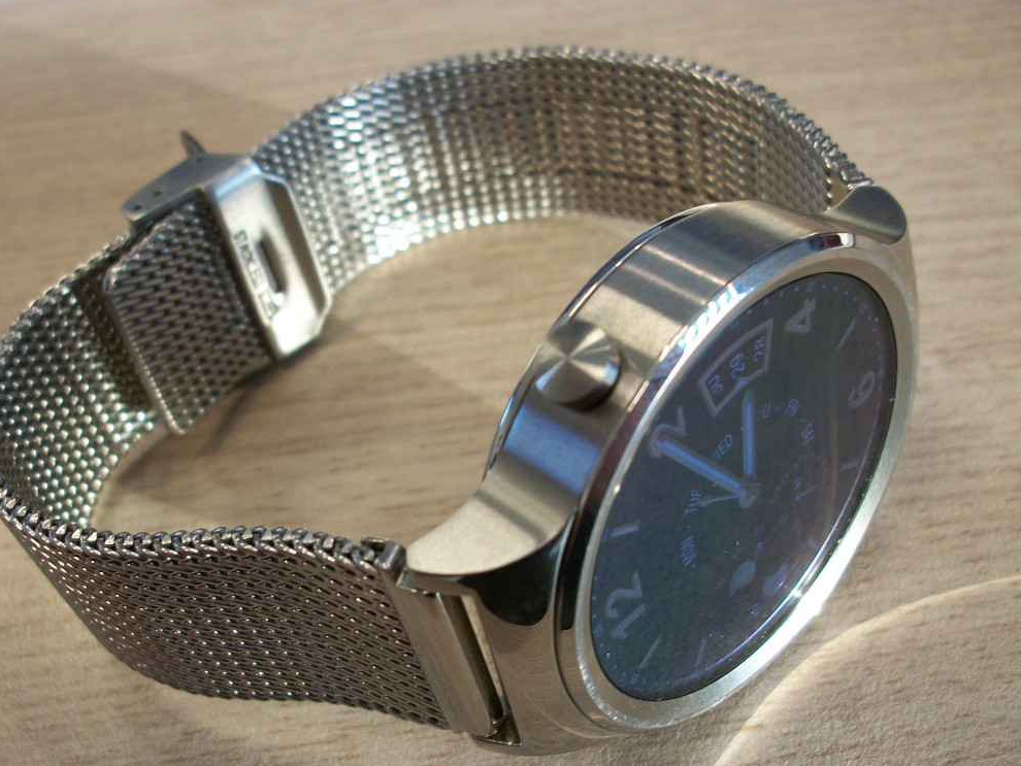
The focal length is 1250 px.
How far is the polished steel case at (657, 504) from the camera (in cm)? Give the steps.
Endpoints: (867, 186), (496, 748)
Actual size ~ 5.3 cm
Apparent size = sqrt((867 - 496)**2 + (748 - 186)**2) = 673 px
Depth = focal length * actual size / apparent size = 1250 * 5.3 / 673 = 9.8 cm
